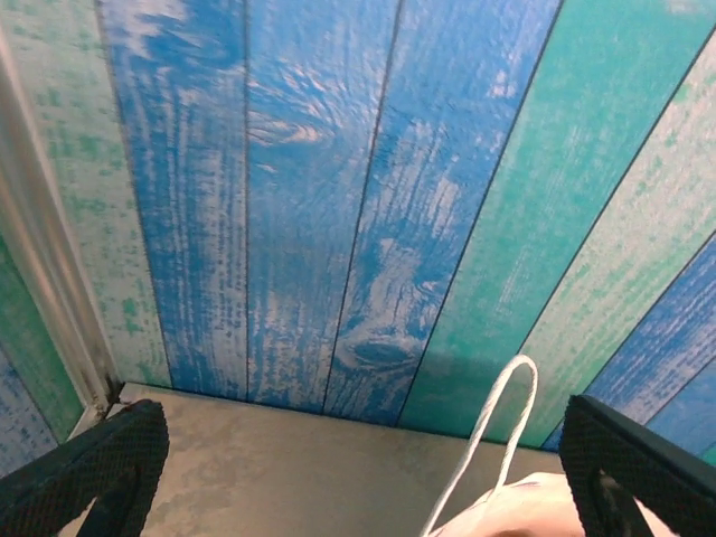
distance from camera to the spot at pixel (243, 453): 48.1 cm.
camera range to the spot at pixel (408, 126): 31.5 cm.
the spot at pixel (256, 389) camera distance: 53.4 cm.
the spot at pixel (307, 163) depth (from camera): 34.0 cm.
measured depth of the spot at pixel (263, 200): 36.3 cm.
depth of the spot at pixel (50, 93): 31.4 cm.
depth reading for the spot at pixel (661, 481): 6.7 cm.
